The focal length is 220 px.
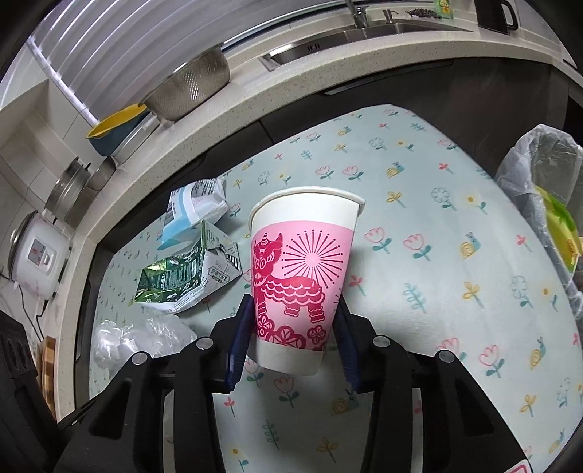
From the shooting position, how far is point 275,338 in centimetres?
9.2

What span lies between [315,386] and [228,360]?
84 mm

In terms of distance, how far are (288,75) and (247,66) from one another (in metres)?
0.420

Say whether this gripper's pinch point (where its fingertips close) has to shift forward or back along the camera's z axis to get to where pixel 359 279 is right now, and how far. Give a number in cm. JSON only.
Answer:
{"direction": "forward", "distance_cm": 2.3}

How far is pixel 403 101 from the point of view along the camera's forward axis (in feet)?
1.063

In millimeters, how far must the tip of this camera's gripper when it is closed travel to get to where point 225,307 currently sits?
88

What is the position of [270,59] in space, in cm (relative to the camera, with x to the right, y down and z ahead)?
(-6.7, -56.4, 51.5)

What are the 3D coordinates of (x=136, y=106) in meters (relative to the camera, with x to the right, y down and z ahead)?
(-0.633, -0.558, 0.617)

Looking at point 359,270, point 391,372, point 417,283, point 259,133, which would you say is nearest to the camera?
point 391,372

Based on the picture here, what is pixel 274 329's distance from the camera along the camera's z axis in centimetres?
9.3

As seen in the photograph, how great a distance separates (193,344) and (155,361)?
18mm

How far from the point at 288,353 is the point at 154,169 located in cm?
39.0

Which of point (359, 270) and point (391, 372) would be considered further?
point (359, 270)

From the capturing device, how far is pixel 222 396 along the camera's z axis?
0.146 m

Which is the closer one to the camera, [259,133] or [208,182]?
[208,182]

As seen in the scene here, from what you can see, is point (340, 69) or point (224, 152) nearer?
point (340, 69)

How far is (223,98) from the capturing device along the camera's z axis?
14.01 inches

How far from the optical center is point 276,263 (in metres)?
0.100

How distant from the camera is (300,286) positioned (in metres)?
0.093

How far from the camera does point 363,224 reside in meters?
0.173

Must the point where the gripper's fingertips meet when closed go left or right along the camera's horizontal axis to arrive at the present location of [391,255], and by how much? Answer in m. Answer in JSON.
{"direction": "right", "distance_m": 0.069}

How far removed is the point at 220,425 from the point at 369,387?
14.6cm

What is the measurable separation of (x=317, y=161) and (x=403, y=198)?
109 mm

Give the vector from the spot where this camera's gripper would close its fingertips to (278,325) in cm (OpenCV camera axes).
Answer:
(-0.7, -0.2, -3.7)

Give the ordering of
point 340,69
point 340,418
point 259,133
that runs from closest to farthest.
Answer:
point 340,418
point 340,69
point 259,133

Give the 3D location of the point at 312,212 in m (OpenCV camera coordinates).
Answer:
(0.009, -0.014, 0.100)

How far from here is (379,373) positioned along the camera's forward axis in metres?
0.063
